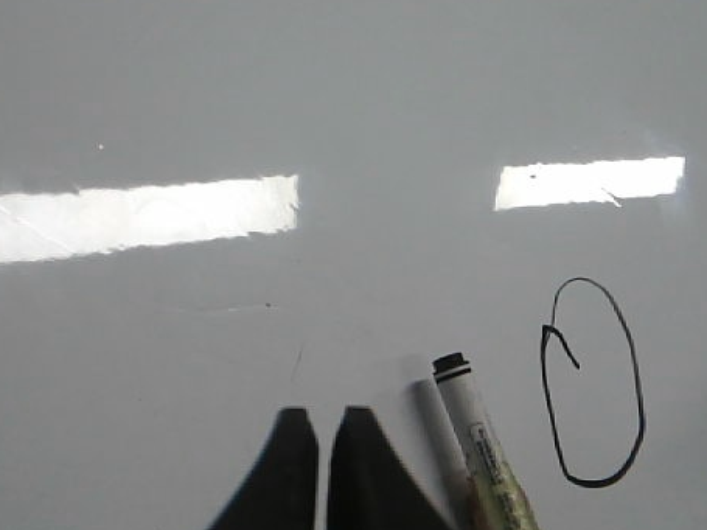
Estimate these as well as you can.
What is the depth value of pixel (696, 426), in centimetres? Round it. 41 cm.
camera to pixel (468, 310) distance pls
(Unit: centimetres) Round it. 35 cm.
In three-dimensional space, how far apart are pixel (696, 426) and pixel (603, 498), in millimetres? 88 mm.
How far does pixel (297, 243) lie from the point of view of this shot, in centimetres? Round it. 31 cm.
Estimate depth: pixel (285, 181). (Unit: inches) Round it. 12 in.
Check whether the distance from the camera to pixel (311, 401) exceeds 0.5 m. No.
